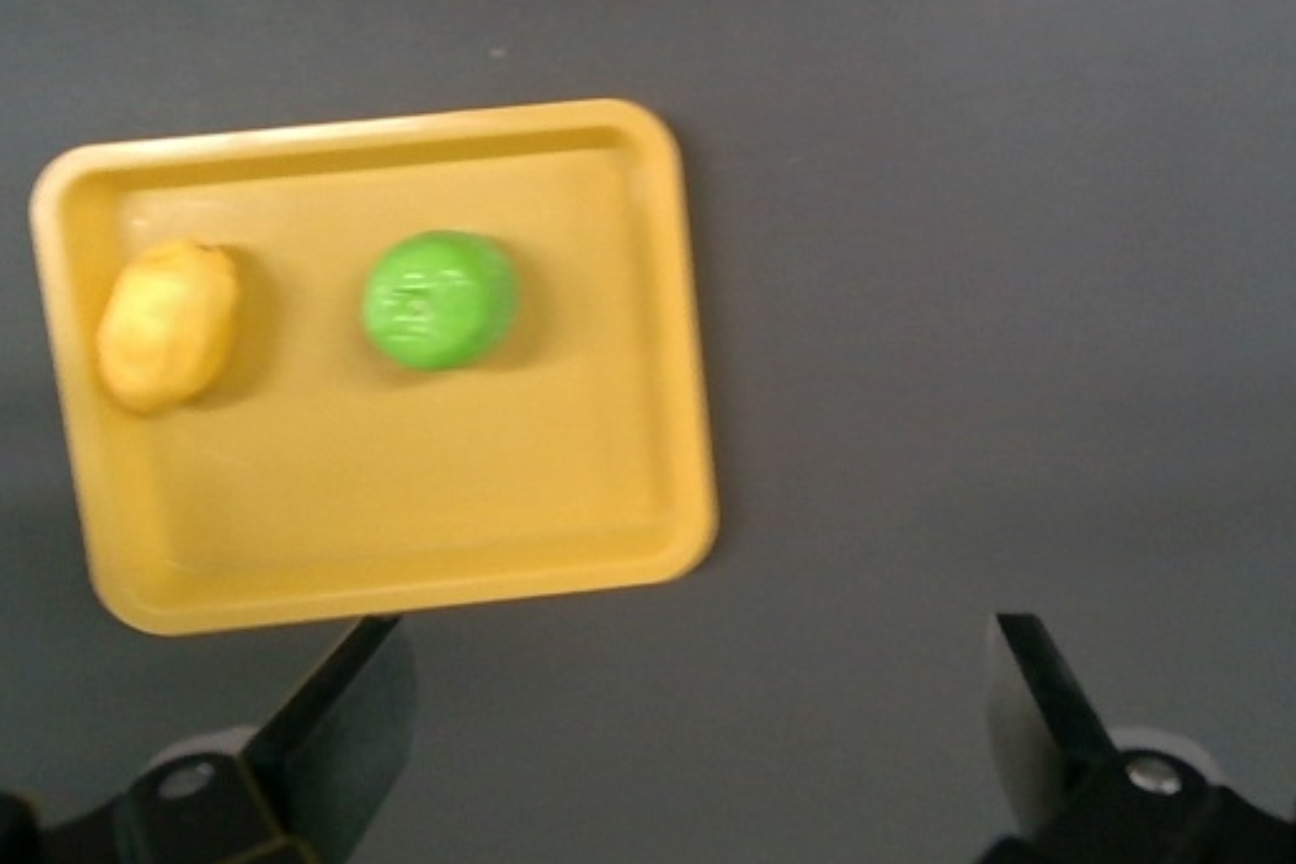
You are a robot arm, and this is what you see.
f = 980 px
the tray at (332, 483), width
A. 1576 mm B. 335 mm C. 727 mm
B.
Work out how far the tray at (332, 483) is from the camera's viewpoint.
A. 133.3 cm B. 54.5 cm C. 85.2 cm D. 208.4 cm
B.
